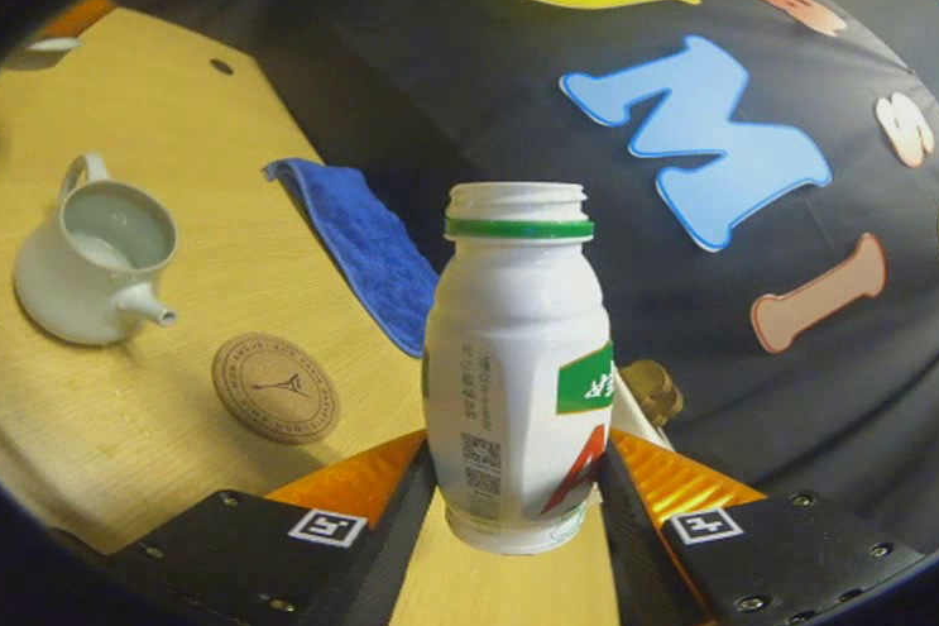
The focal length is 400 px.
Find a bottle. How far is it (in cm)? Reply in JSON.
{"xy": [518, 369], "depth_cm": 9.4}
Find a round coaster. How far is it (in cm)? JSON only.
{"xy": [272, 382], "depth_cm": 17.6}
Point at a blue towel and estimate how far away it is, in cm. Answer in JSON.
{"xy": [389, 275], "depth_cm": 35.2}
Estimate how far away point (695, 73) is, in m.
0.414
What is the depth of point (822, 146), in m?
0.430
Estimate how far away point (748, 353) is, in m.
0.527
